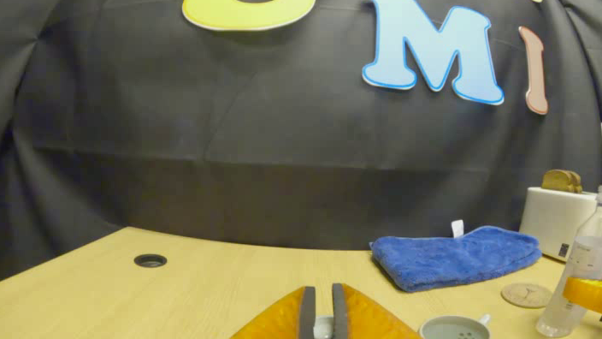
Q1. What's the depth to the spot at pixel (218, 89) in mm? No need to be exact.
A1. ~521 millimeters

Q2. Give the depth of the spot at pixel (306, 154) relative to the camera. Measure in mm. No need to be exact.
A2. ~534 millimeters

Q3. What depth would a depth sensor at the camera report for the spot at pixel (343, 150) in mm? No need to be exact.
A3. ~534 millimeters

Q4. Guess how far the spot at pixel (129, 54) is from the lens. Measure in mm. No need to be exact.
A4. ~475 millimeters

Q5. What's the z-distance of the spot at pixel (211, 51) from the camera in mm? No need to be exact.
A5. ~509 millimeters

